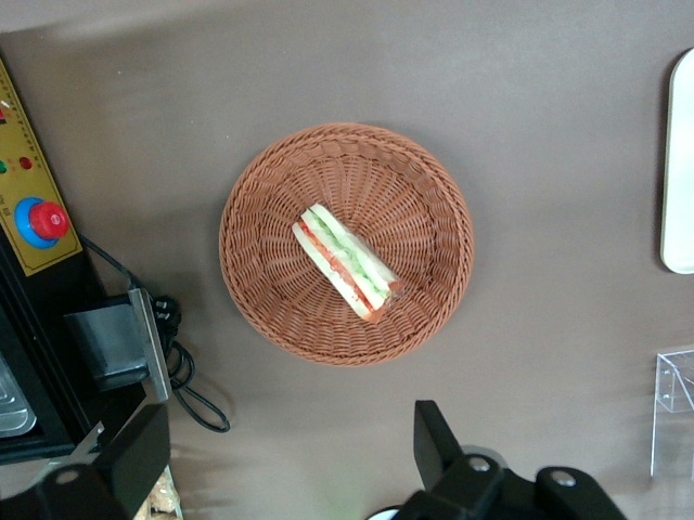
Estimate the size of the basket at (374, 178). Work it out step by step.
Physical size ≈ 28.8 cm
Edge pixels: (219, 244), (473, 244)
Size in the image = 473 - 219 = 254 px
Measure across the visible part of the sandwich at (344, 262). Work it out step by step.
Physical size ≈ 5.6 cm
Edge pixels: (328, 279), (365, 243)
Size in the image = √((365 - 328)² + (279 - 243)²) = 52 px
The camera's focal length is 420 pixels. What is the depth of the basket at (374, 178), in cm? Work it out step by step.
Depth = focal length × physical size / size in the image = 420 × 28.8 / 254 = 47.6 cm
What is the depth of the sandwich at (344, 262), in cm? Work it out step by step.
Depth = focal length × physical size / size in the image = 420 × 5.6 / 52 = 45.2 cm
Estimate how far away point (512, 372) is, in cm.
59.1
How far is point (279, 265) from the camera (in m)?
0.53
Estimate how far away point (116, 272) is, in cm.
55.6
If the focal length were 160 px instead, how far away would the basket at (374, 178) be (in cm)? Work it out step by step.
Depth = focal length × physical size / size in the image = 160 × 28.8 / 254 = 18.1 cm
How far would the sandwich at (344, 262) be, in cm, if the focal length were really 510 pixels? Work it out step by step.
Depth = focal length × physical size / size in the image = 510 × 5.6 / 52 = 54.9 cm
